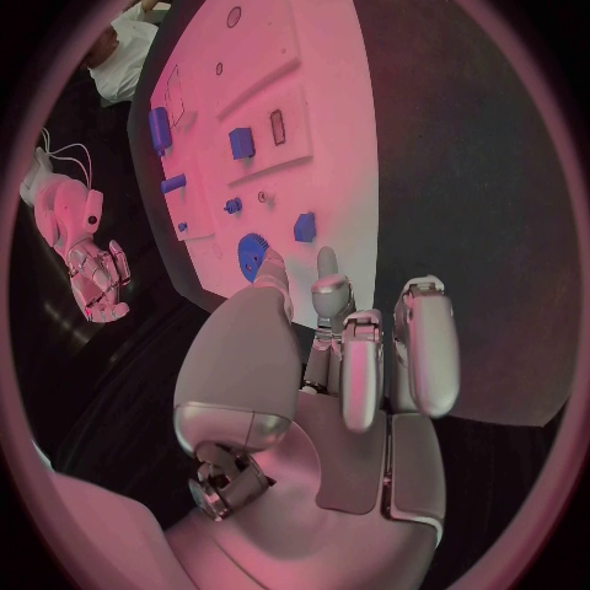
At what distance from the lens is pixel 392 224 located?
0.117 m

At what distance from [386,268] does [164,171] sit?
0.421m

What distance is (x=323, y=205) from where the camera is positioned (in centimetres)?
13.8

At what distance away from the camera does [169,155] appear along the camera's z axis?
212 mm

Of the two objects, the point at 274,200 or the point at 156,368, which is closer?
the point at 274,200

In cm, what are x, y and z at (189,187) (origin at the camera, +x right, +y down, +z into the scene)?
(-16.8, -13.5, 20.8)

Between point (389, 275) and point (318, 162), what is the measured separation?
0.324 feet

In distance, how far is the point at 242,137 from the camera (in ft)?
0.395

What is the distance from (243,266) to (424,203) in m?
0.198

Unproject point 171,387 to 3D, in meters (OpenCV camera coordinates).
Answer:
(-0.536, 0.310, 0.549)

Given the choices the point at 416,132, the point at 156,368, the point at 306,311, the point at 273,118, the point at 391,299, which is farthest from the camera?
the point at 156,368

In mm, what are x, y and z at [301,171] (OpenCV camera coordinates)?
(3, -88, 132)

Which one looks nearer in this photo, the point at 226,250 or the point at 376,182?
the point at 376,182

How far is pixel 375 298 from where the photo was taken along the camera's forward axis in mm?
153

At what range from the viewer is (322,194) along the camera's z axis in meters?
0.134

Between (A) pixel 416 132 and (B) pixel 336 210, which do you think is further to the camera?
(B) pixel 336 210

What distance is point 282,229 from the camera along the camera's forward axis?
0.567 feet

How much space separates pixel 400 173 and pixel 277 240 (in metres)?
0.132

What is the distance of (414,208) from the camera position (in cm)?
10.2

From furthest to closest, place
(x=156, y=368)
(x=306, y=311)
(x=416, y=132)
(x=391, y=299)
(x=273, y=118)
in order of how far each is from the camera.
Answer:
1. (x=156, y=368)
2. (x=306, y=311)
3. (x=391, y=299)
4. (x=273, y=118)
5. (x=416, y=132)

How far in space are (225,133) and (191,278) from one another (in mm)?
339

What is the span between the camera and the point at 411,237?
113 mm

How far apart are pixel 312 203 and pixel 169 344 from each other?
0.954 meters
